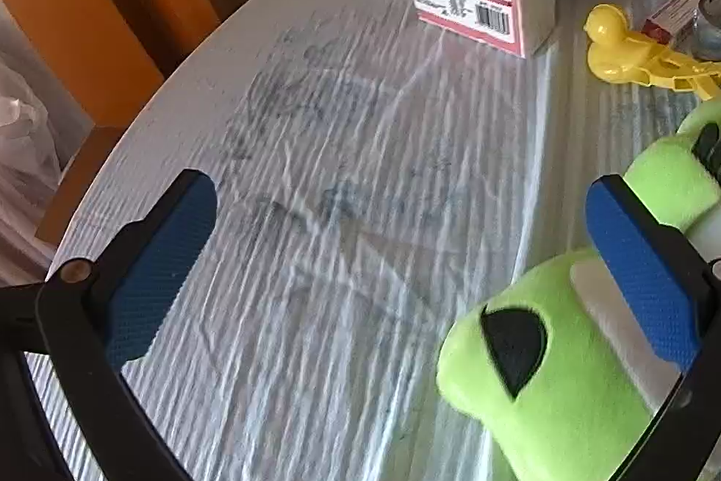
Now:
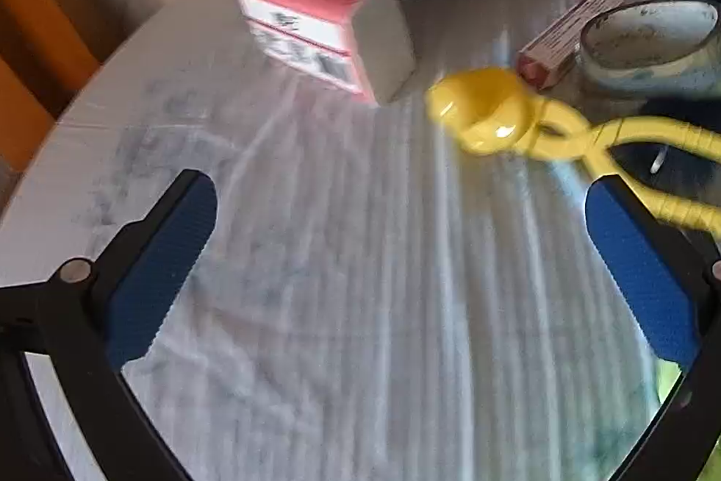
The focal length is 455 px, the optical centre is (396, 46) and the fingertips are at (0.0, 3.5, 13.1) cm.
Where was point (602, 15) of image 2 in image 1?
out of view
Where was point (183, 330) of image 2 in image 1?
[331, 255]
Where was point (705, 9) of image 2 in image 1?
out of view
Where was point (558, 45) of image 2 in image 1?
[677, 16]
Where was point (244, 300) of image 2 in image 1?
[399, 223]
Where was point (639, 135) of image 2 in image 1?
out of view
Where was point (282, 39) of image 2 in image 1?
out of view
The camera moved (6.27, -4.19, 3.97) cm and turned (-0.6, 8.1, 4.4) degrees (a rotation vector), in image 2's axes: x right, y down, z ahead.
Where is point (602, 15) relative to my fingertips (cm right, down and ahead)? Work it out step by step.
In image 1: out of view, so can't triangulate
Estimated depth: about 27.8 cm
Right of the camera: about 13.5 cm
Down from the camera: about -2.0 cm
Offset = (right, down, depth) - fingertips = (13.5, -2.0, 27.8) - (0.0, 3.5, 13.1) = (13.5, -5.5, 14.7) cm
Would the fingertips close on that exact spot? no
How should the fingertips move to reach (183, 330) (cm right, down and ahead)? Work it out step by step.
In image 1: (331, 255)
Lens distortion: too large to triangulate
Estimated depth: about 21.6 cm
Right of the camera: about -13.1 cm
Down from the camera: about 17.4 cm
Offset = (right, down, depth) - fingertips = (-13.1, 17.4, 21.6) - (0.0, 3.5, 13.1) = (-13.1, 13.9, 8.5) cm
Would the fingertips close on that exact spot? no
